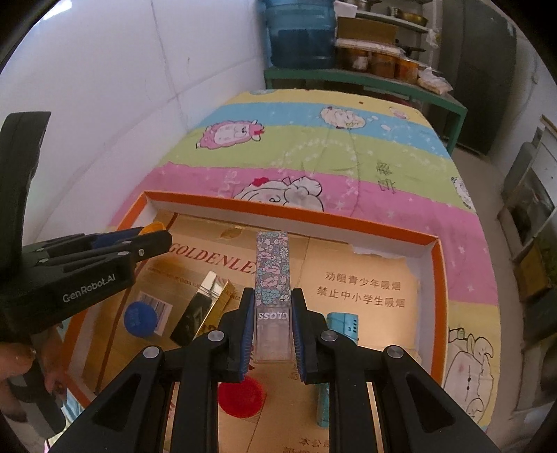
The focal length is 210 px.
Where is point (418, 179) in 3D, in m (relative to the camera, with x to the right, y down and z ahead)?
(0.193, -0.078, 0.232)

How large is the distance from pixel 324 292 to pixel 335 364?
0.317ft

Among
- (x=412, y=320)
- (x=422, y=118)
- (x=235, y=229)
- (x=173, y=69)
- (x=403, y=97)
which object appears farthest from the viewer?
(x=403, y=97)

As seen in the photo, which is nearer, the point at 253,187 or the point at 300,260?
the point at 300,260

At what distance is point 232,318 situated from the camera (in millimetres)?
93

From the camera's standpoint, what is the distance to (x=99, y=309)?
0.157 meters

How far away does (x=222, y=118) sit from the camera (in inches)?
15.06

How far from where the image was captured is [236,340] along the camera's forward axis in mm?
78

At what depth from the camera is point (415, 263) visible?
15.9 cm

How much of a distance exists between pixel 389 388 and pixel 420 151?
1.158ft

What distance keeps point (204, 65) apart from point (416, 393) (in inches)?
22.64

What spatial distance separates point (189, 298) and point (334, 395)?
14.3cm

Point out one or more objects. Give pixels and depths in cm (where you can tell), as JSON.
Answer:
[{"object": "teal lighter", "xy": [339, 327]}, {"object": "red cap", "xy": [242, 397], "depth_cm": 10.9}, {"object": "floral lip gloss tube", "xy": [271, 264], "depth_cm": 12.4}, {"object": "gold box", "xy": [202, 306], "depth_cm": 13.9}]

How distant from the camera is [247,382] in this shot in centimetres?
11.4

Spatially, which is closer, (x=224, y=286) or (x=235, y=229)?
(x=224, y=286)

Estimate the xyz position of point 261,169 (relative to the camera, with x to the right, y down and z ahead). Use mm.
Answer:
(-15, -86, 259)

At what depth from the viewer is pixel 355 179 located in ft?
0.772

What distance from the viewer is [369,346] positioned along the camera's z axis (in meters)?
0.130
